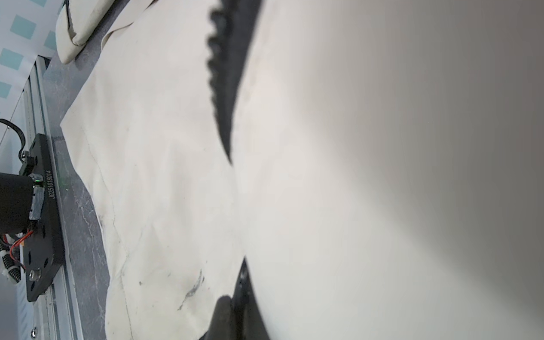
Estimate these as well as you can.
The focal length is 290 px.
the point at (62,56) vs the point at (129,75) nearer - The point at (129,75)
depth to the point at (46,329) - 10.3 inches
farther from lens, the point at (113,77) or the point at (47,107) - The point at (47,107)
